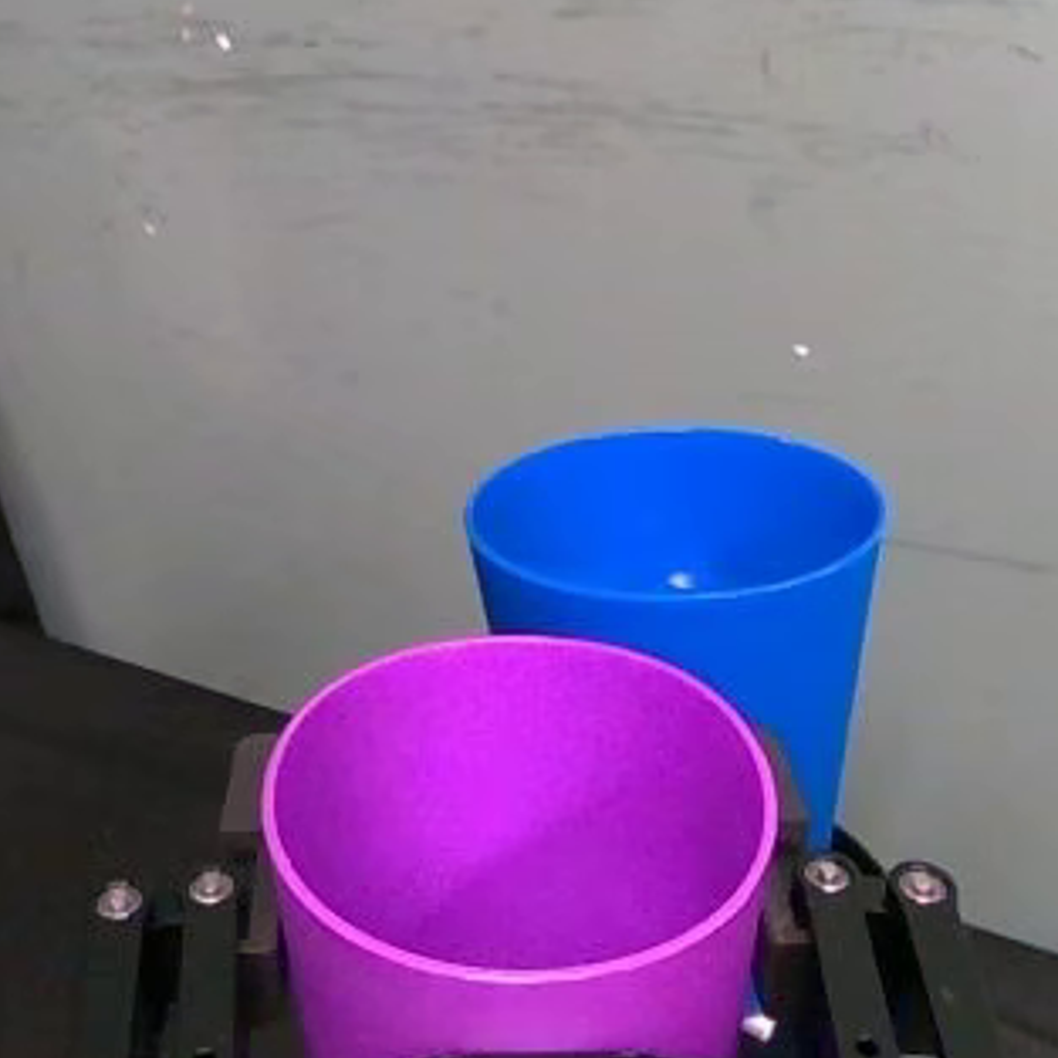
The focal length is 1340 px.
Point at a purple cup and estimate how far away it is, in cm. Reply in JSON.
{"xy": [515, 826], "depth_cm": 16.4}
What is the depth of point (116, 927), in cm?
13.7
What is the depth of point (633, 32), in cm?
59.0
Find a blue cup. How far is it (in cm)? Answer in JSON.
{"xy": [718, 549], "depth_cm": 23.1}
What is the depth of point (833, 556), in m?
0.211
